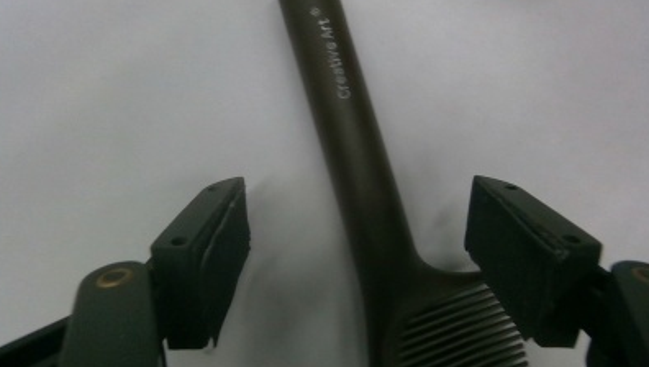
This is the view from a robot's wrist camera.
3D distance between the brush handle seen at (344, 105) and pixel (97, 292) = 7.5cm
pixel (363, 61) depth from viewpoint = 12.5cm
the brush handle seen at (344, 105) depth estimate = 10.4cm
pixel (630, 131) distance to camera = 12.9cm
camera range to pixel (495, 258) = 8.2cm
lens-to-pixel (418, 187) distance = 12.0cm
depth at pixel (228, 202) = 8.1cm
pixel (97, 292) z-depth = 5.8cm
